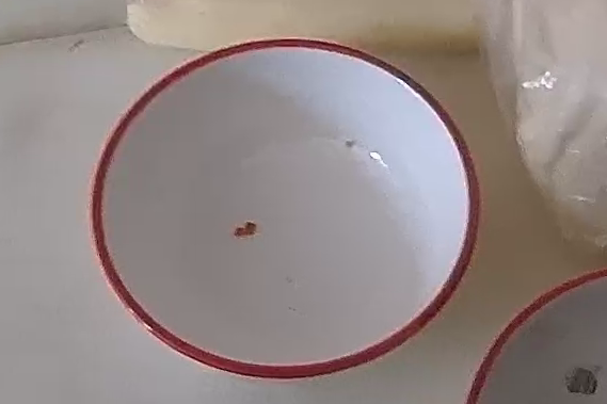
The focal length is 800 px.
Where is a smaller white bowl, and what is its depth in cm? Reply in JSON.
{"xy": [288, 202], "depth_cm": 22.0}
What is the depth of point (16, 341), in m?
0.204
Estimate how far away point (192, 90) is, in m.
0.200
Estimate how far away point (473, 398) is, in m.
0.162
